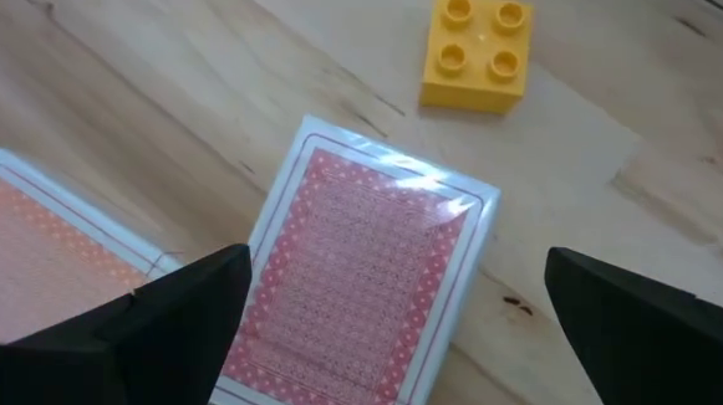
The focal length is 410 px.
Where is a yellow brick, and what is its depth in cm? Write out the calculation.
Pixel: (479, 34)
Edge pixels: (429, 48), (526, 59)
Size in the image = sqrt((526 - 429)^2 + (59 - 48)^2) = 98 px
Actual size: about 3.1 cm
Depth = focal length * actual size / size in the image = 410 * 3.1 / 98 = 13.0 cm
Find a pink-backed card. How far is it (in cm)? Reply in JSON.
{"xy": [368, 235], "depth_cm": 12.4}
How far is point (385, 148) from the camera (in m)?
0.126
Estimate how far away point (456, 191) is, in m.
0.123
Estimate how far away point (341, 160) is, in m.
0.127
